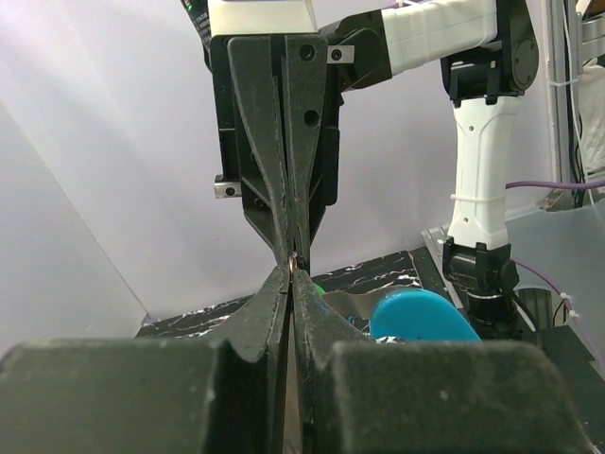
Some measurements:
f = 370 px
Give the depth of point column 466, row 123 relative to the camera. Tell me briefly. 459 mm, roughly.
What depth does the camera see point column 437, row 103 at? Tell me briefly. It's 701 mm away.
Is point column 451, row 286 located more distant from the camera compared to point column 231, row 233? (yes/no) no
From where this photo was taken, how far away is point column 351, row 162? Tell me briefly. Its depth is about 768 mm.
